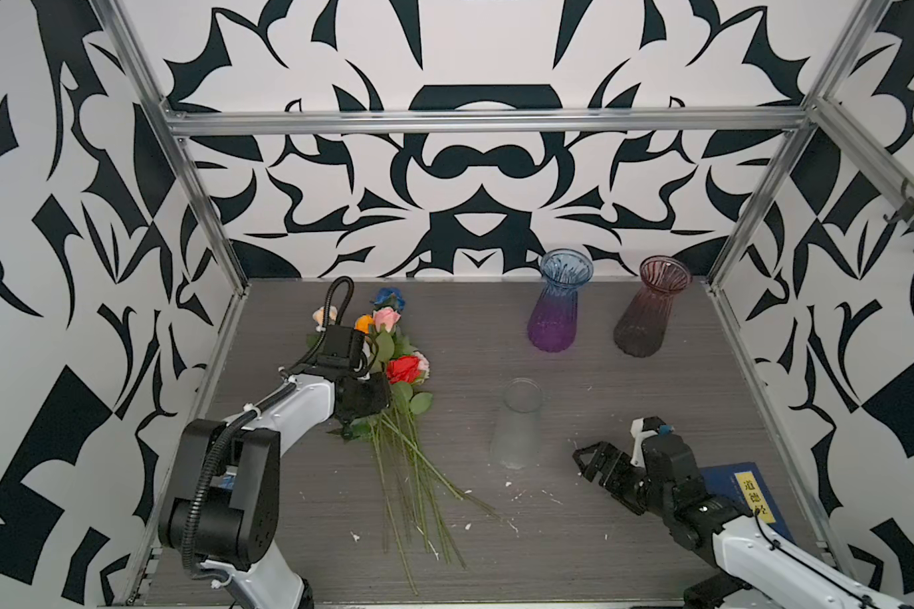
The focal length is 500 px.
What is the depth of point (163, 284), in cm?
98.7
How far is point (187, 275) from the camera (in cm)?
107.0
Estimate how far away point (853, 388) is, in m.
0.858
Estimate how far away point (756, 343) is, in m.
1.174
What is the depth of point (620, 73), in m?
0.912
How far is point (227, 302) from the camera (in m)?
1.266
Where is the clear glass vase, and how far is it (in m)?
(514, 442), 0.940 m
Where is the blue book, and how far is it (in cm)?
(744, 482), 89.6 cm
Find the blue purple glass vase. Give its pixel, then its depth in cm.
(555, 313), 110.6 cm
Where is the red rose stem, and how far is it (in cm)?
(404, 370), 97.0 cm
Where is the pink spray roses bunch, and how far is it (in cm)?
(425, 507), 88.3 cm
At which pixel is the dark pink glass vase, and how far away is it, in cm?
(641, 330), 105.7 cm
